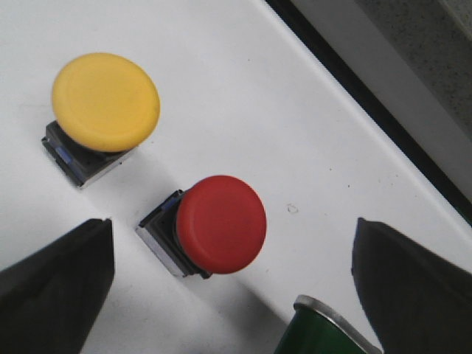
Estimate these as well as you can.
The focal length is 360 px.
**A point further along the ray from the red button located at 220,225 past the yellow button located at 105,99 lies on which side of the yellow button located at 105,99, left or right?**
left

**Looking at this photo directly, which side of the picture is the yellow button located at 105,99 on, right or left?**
left

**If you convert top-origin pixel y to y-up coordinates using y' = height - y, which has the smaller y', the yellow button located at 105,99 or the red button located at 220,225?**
the red button

